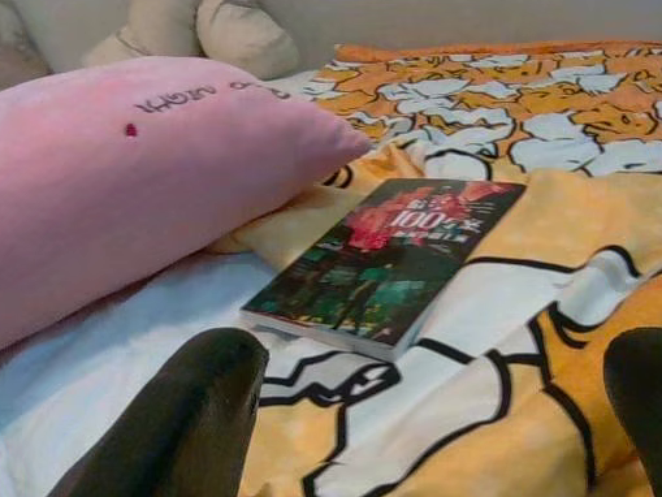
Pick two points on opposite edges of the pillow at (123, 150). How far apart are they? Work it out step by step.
Physical size ≈ 14.8 cm
Edge pixels: (83, 71), (178, 257)
Size in pixels = √((178 - 83)² + (257 - 71)²) = 209 px
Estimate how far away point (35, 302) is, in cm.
33.2
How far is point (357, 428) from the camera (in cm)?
25.9
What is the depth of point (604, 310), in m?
0.26
